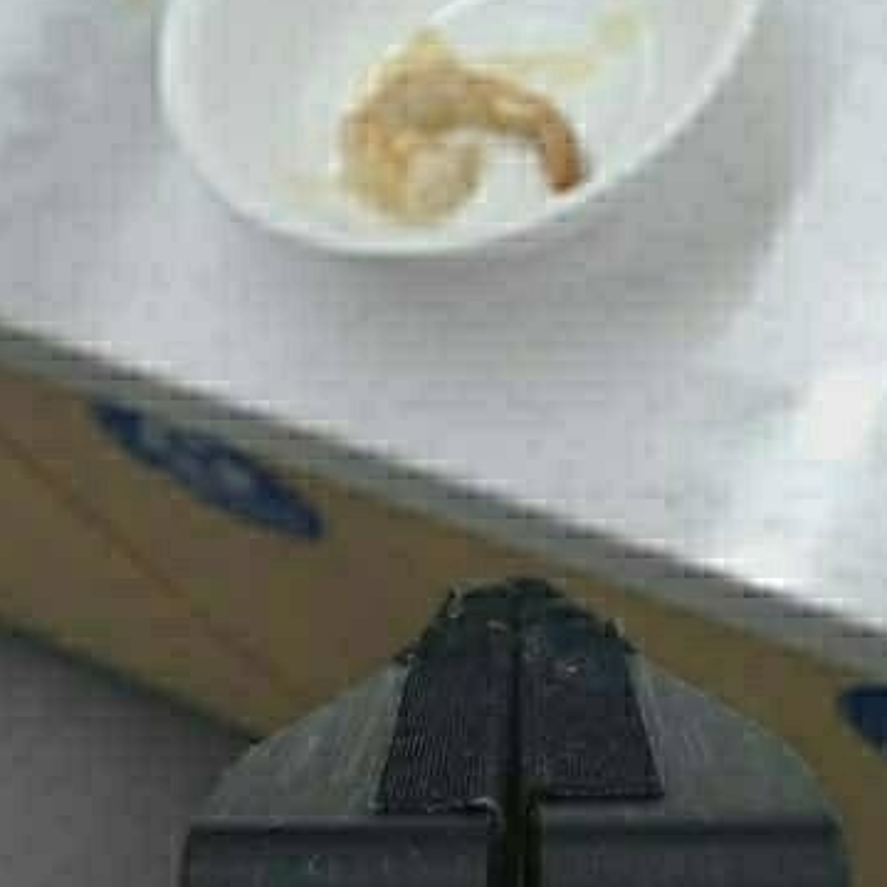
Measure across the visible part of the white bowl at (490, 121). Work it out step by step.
Actual span: about 12.4 cm
Edges: (166, 121), (695, 121)
Span in the image = 695 - 166 = 529 px
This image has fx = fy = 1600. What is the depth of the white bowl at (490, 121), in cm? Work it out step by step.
Distance from the camera = focal length * actual span / span in the image = 1600 * 12.4 / 529 = 37.5 cm
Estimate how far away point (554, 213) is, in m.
0.347
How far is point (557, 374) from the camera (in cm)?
38.0
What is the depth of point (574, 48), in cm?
40.5
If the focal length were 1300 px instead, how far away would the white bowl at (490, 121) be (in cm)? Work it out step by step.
Distance from the camera = focal length * actual span / span in the image = 1300 * 12.4 / 529 = 30.5 cm
